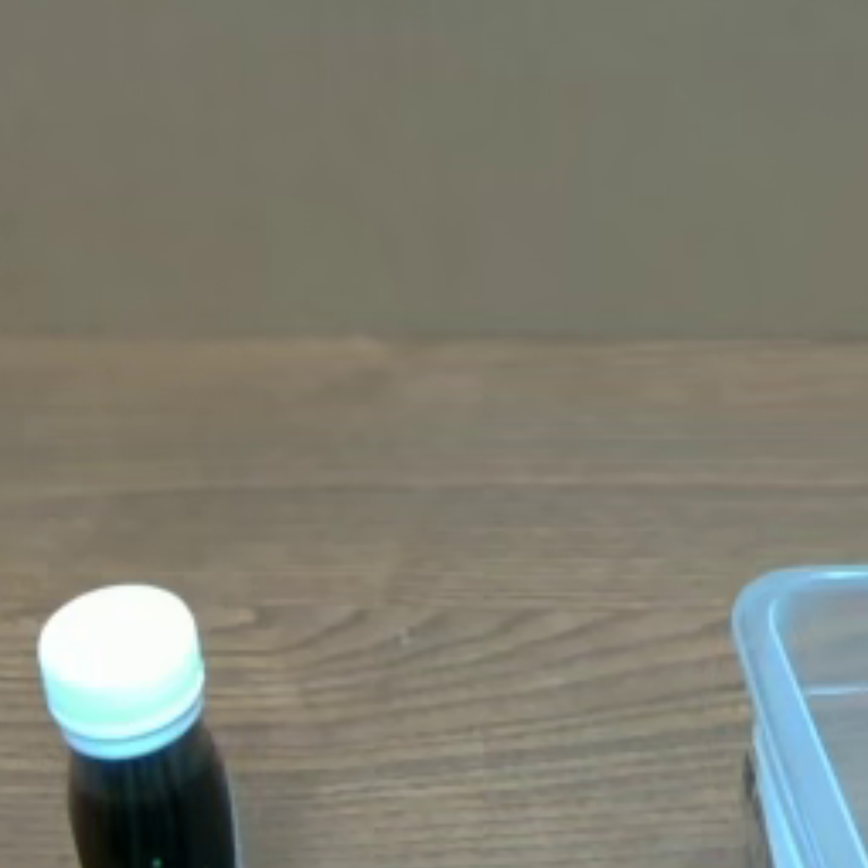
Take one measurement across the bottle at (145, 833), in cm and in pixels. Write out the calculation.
Actual span ~ 3.0 cm
Opposite edges: (79, 848), (233, 815)
Span in the image = sqrt((233 - 79)**2 + (848 - 815)**2) = 157 px
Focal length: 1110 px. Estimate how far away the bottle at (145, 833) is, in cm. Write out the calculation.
Distance = focal length * actual span / span in the image = 1110 * 3.0 / 157 = 21.2 cm
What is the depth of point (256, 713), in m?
0.355
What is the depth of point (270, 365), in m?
0.585
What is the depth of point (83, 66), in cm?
54.5
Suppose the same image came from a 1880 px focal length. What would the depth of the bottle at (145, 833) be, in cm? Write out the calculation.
Distance = focal length * actual span / span in the image = 1880 * 3.0 / 157 = 35.9 cm
